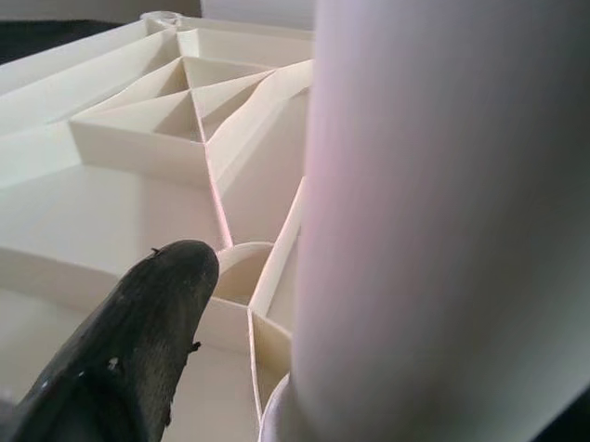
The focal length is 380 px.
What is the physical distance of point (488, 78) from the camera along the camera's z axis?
3.4 cm

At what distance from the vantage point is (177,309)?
72 mm

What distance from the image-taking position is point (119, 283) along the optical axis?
0.241ft

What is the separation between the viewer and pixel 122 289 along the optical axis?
0.070 m

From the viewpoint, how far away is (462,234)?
0.039m

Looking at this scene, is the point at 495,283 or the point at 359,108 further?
the point at 359,108

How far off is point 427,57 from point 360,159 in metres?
0.036

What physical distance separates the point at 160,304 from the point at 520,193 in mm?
60

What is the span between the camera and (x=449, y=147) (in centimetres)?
3.7

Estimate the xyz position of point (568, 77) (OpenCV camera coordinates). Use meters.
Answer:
(0.023, -0.012, 0.032)

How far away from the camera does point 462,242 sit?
0.129ft

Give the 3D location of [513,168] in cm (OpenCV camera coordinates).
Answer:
(2.0, -0.5, 3.5)

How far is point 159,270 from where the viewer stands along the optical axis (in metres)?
0.075

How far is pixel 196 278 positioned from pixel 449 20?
0.066 m

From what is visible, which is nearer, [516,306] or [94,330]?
[516,306]

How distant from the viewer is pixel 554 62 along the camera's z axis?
3.2 cm

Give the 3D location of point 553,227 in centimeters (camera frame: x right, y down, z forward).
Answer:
(2.5, 0.1, 3.7)

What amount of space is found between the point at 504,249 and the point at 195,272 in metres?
0.061

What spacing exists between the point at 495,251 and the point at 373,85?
1.58 inches

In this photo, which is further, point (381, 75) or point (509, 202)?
point (381, 75)
